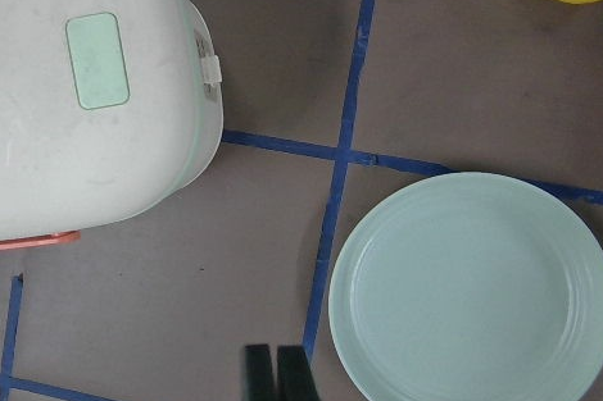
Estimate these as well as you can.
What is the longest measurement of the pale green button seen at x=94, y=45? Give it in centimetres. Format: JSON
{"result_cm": 4.4}
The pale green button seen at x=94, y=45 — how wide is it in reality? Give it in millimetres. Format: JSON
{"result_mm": 25}
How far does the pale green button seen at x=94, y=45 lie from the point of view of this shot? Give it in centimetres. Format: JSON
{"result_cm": 28.9}
